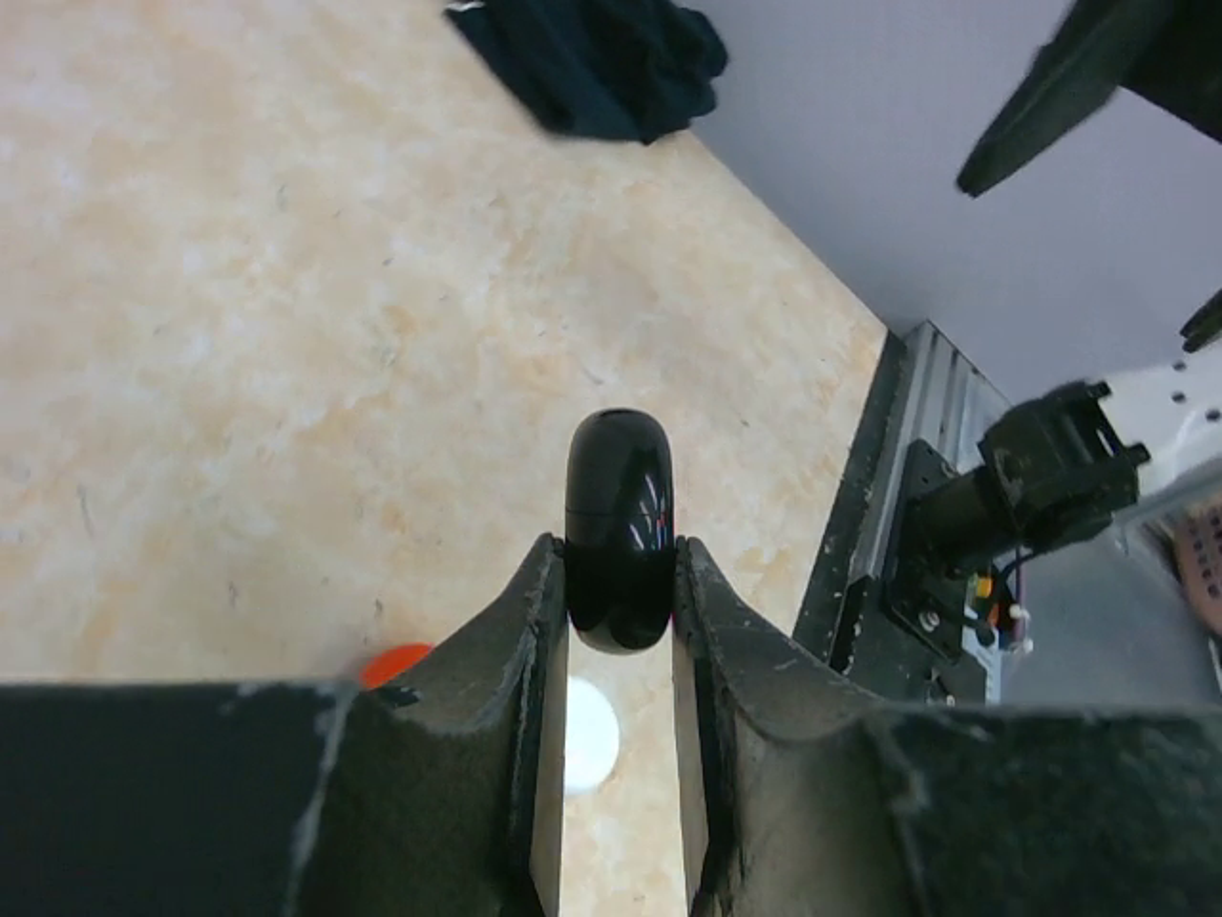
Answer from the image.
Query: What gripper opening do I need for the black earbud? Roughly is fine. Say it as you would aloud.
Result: Two centimetres
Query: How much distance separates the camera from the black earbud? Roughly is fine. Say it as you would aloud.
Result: Thirteen centimetres
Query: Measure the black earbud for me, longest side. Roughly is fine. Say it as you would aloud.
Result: Five centimetres
